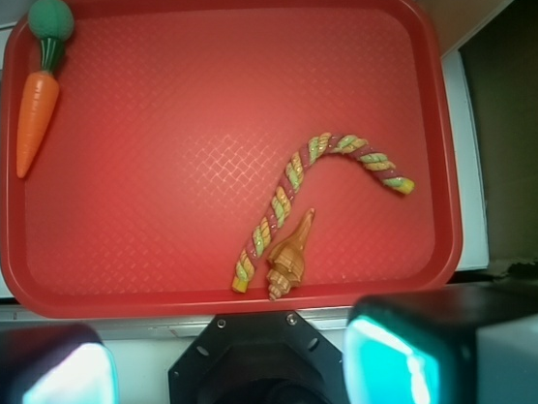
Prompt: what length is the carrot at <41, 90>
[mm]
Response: 96

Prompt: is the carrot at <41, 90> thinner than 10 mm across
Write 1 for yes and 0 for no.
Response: 0

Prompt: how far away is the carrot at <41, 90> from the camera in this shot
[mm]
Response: 273

